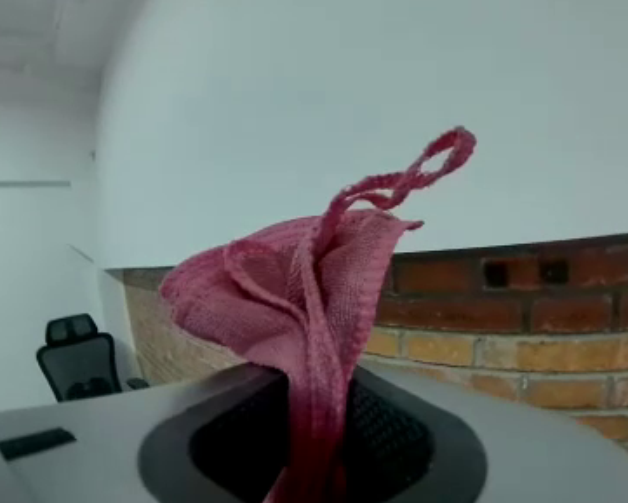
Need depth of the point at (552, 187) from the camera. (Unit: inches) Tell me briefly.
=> The distance between the lens and the point at (552, 187) is 6.3 in.
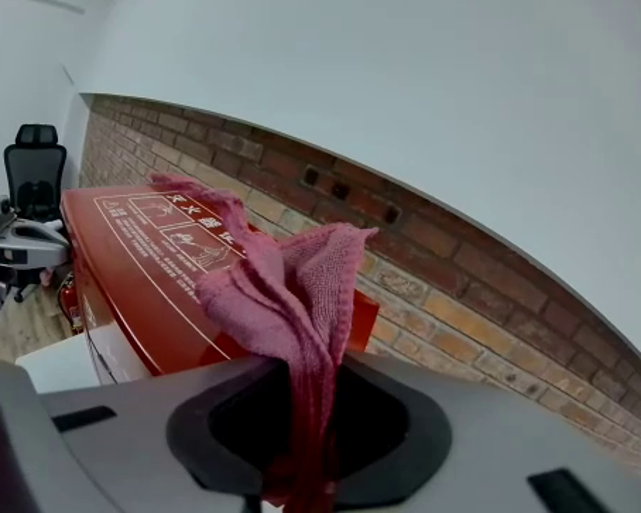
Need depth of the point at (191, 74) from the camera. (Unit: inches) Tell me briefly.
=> The distance between the lens and the point at (191, 74) is 14.4 in.
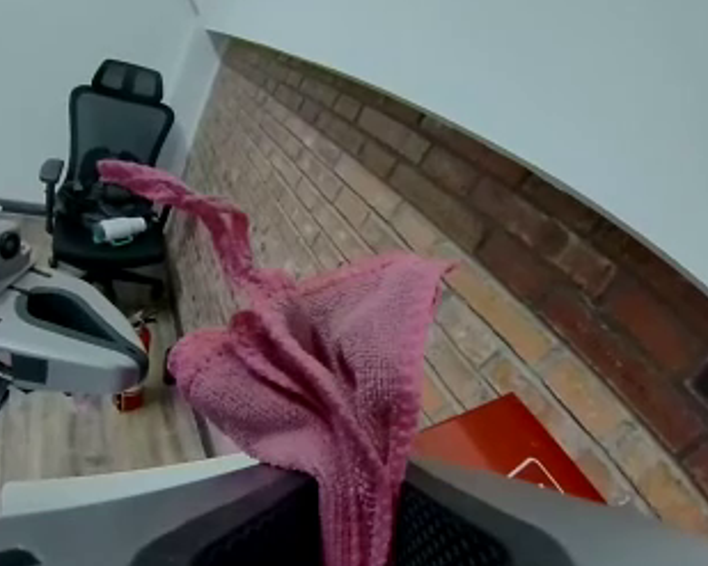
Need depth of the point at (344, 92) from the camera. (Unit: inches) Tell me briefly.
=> The distance between the lens and the point at (344, 92) is 29.5 in.
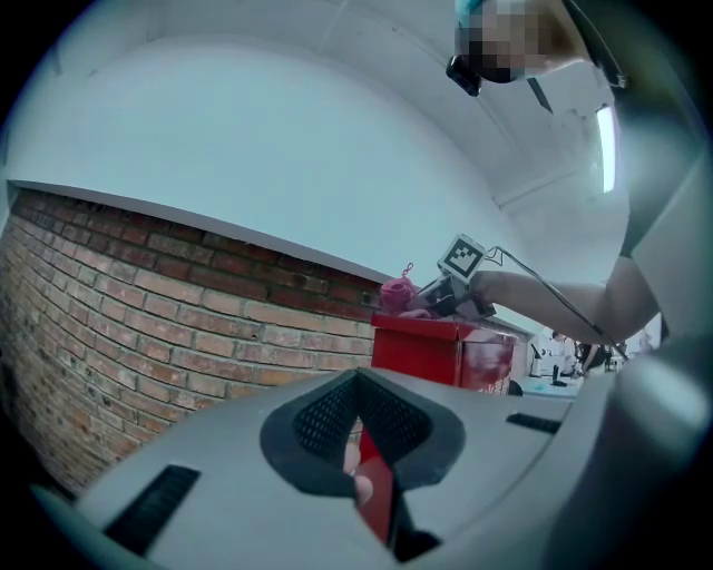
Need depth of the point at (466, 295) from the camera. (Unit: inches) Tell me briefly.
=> The distance between the lens and the point at (466, 295) is 10.8 in.
